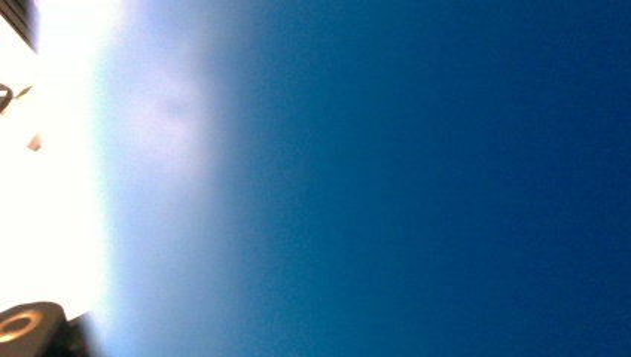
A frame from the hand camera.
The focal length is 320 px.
| distance from camera to point (29,284) | 282 millimeters |
| point (29,284) / point (21,262) distance | 30 millimeters |
| range to point (21,262) | 298 millimeters |
